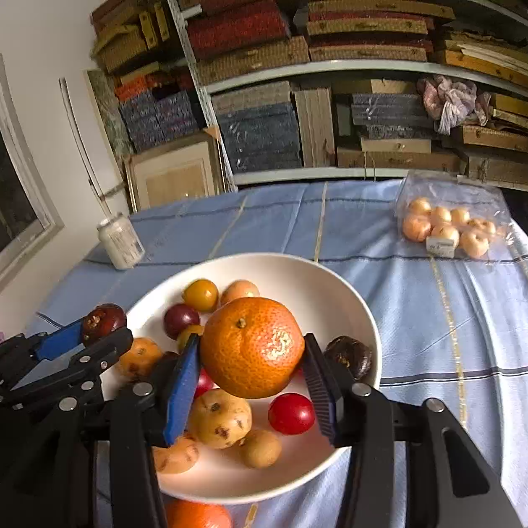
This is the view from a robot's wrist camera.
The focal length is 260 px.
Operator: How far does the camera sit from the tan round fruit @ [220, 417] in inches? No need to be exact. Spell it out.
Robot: Six inches.
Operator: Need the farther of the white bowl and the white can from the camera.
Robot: The white can.
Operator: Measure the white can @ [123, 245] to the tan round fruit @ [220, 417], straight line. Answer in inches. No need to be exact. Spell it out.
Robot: Fourteen inches.
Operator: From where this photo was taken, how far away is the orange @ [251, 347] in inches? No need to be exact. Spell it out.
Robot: Four inches.
